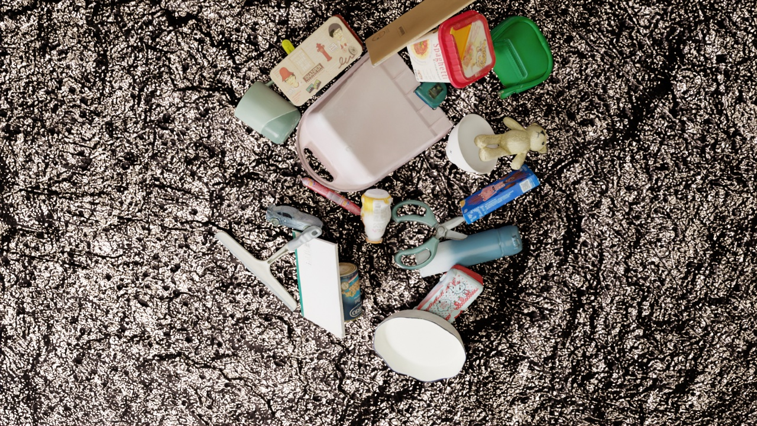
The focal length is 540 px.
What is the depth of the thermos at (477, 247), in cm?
113.1
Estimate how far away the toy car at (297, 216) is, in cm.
114.3
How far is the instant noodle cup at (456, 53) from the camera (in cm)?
97.4
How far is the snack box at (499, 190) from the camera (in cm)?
108.0
